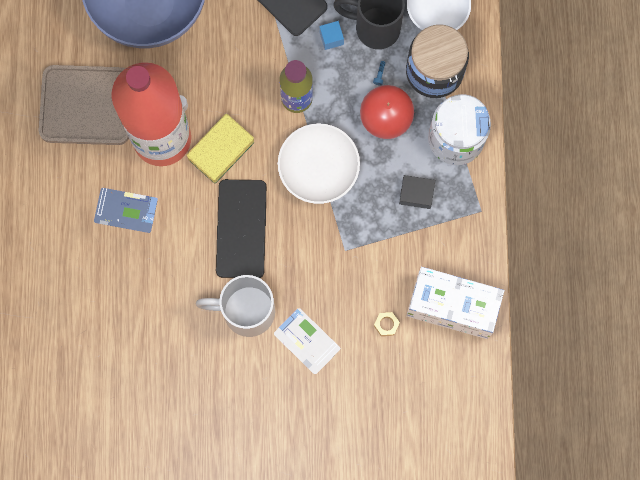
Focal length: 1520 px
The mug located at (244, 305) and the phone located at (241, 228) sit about 0.4 feet from each other.
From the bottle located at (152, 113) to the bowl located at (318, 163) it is 1.1 feet.
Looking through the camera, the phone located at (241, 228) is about 7.3 feet away.
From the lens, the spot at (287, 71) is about 7.0 feet away.
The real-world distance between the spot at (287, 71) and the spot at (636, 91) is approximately 4.2 feet.
